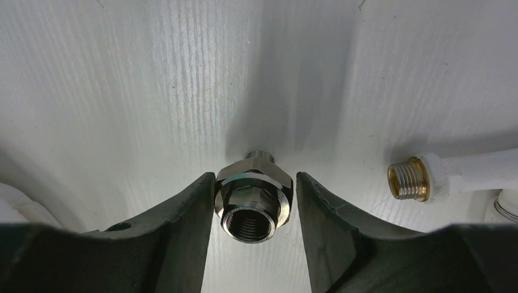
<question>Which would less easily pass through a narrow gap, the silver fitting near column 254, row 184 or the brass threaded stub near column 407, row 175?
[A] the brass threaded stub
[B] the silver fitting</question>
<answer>B</answer>
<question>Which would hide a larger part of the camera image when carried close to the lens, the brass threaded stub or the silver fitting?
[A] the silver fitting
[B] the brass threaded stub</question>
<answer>A</answer>
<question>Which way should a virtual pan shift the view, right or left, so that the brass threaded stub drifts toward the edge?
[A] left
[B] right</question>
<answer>A</answer>
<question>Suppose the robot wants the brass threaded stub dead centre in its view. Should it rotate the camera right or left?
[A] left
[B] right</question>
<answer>B</answer>
